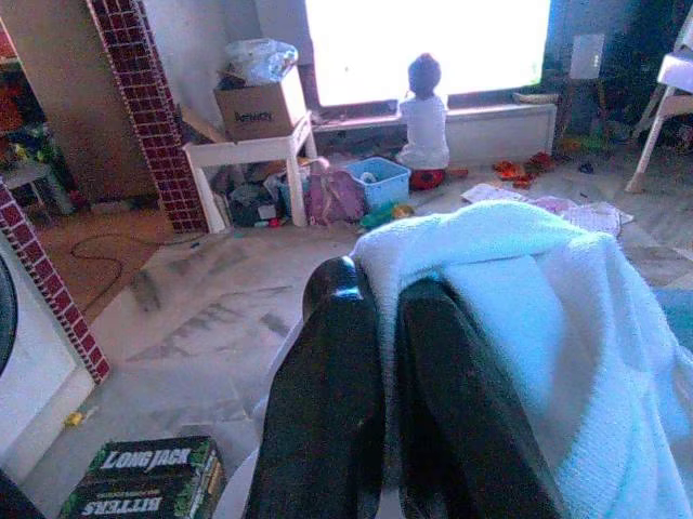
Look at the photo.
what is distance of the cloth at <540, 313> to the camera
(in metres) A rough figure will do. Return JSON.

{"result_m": 0.08}

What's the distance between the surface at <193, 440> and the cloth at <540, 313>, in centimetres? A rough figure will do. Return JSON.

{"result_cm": 93}

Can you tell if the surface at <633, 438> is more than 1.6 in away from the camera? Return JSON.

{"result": true}

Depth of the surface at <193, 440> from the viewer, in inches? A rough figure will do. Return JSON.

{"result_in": 34}

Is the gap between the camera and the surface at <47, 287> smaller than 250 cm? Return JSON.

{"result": true}

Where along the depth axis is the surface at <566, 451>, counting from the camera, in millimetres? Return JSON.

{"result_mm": 68}

